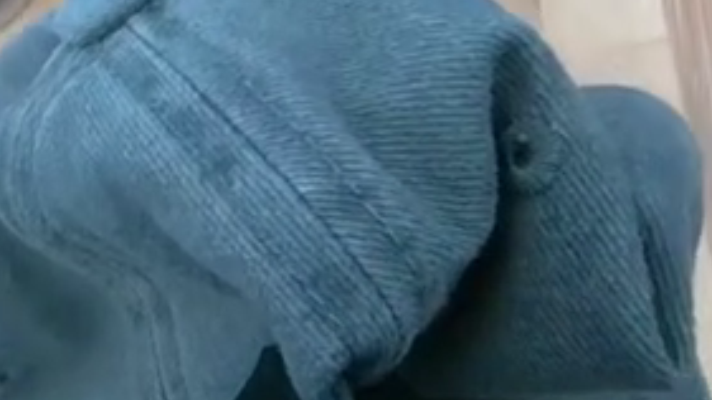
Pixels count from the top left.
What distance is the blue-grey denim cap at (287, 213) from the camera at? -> around 89 millimeters
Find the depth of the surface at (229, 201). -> around 91 millimeters
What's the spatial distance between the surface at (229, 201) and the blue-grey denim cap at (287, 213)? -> around 7 millimeters
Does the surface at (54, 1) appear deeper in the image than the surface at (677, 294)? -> yes
